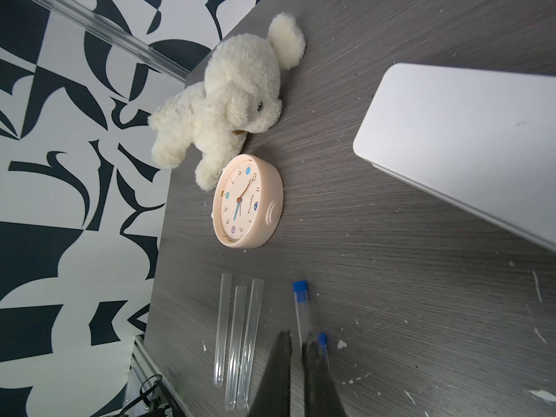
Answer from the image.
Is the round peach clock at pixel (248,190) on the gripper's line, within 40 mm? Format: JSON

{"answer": false}

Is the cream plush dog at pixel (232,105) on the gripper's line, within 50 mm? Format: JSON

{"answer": false}

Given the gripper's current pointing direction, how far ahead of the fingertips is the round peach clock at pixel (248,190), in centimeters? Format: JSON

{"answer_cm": 22.4}

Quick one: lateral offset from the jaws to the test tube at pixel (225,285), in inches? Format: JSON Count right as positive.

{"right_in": -5.1}

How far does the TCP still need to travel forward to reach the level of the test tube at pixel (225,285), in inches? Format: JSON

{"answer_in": 8.5}

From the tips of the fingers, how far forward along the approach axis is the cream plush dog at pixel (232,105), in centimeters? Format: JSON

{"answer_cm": 23.9}

